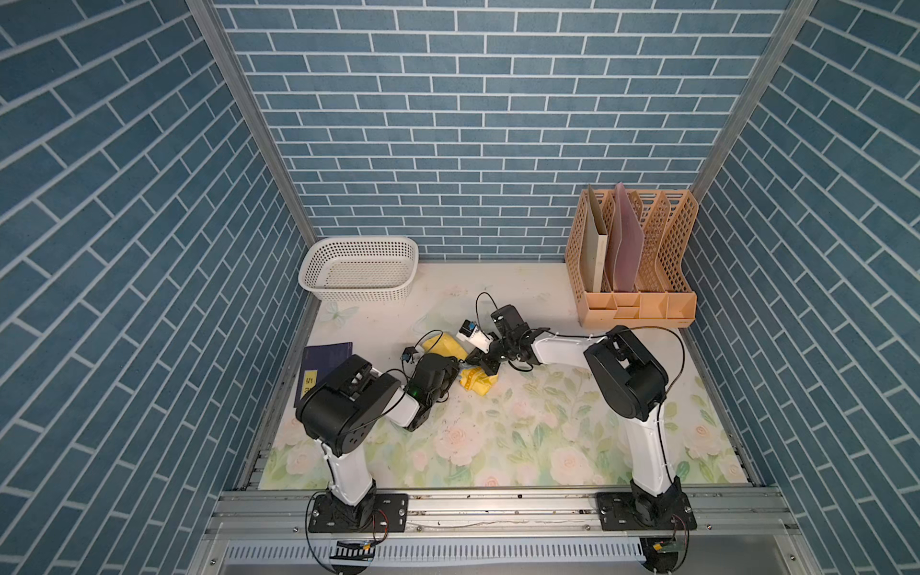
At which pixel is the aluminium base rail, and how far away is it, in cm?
(431, 513), 76.4 cm
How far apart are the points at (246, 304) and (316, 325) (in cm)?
23.5
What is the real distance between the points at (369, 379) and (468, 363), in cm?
42.9
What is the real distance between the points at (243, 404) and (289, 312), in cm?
29.5
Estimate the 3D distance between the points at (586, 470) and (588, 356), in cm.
39.4
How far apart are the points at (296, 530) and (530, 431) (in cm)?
54.2
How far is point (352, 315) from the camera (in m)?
1.087
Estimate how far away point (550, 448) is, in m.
0.842
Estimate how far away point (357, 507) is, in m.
0.632
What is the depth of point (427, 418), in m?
0.769
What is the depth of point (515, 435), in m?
0.861
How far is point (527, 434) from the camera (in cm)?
86.2
